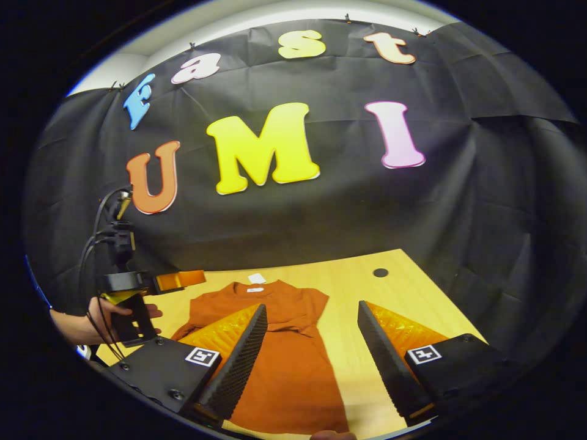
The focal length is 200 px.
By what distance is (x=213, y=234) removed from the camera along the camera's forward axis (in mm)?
716

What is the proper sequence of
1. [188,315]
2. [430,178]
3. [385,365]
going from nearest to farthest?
[385,365] < [188,315] < [430,178]

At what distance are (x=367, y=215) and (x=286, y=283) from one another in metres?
0.39

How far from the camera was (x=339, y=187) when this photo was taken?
2.100ft

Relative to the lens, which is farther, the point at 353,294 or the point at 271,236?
the point at 271,236

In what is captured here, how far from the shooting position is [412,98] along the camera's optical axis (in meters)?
0.52

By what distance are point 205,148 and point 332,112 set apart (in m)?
0.48

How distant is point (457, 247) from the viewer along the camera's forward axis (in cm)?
64.8

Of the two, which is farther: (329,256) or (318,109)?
(329,256)

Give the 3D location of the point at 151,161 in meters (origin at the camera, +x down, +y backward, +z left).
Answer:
(-0.284, -0.645, 0.617)

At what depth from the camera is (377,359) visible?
0.08 m

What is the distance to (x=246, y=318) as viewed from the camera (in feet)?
0.39

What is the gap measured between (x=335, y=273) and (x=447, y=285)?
2.101 feet

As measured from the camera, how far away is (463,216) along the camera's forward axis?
607mm

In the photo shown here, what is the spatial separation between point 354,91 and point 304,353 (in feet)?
2.99

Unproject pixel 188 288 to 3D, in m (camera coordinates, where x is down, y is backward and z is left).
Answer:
(0.310, -0.675, 0.434)

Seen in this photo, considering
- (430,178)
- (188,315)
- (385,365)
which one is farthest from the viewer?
(430,178)

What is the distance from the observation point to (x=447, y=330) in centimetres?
27.0

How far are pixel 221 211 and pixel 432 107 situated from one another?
0.95m

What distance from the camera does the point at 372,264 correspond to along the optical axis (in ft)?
2.14

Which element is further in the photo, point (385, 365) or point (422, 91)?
point (422, 91)

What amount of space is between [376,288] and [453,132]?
76.5 centimetres

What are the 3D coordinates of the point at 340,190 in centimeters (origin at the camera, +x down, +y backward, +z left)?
(-11.4, -64.3, -15.7)
